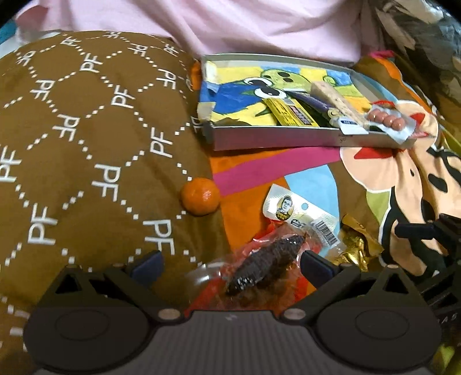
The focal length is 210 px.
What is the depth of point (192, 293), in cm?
14.9
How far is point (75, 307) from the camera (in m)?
0.051
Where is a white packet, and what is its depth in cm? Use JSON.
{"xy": [298, 213], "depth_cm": 20.8}
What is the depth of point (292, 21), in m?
0.344
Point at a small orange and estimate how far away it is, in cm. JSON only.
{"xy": [201, 196], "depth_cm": 19.5}
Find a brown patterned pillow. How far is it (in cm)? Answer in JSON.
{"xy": [86, 130], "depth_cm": 16.8}
